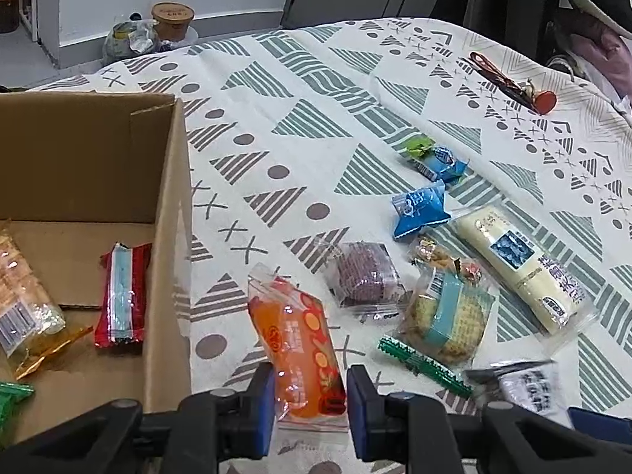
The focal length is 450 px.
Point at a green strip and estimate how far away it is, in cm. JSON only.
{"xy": [424, 363], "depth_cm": 25.5}
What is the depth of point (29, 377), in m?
0.195
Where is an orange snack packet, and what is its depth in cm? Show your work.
Pixel: (300, 342)
Endpoints: (266, 350), (329, 334)
Span in the image = √((329 - 266)² + (350 - 334)²) = 65 px
Real span ≈ 2.3 cm
Depth = focal length × real span / span in the image = 450 × 2.3 / 65 = 15.9 cm
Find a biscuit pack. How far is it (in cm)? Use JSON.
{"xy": [9, 294], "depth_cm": 19.9}
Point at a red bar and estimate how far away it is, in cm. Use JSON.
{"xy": [124, 294], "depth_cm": 22.4}
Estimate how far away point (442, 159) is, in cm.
39.3
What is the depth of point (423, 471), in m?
0.070
